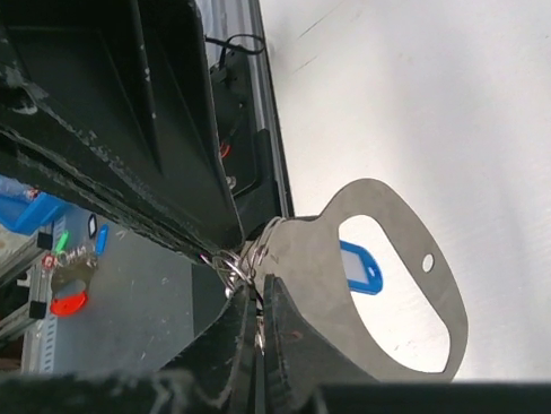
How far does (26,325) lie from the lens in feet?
2.579

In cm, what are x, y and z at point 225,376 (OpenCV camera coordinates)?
(-0.8, 2.6, 7.5)

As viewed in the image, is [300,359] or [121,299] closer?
[300,359]

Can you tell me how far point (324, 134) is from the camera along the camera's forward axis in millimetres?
462

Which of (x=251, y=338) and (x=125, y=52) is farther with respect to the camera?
(x=125, y=52)

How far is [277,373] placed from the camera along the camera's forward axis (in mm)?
77

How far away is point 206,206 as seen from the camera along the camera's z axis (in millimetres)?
153

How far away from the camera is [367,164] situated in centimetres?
41.7

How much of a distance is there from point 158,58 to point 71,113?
43mm

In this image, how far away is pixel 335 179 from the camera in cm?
43.5

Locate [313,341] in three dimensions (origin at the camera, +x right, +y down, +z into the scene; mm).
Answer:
(7, 26, 93)

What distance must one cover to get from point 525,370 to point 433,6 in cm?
29.7

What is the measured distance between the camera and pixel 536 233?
12.14 inches

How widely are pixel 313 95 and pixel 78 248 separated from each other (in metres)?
0.466

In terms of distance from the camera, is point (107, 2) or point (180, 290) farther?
point (180, 290)

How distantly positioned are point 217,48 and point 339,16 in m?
0.183

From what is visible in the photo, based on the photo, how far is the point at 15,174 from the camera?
0.425 ft
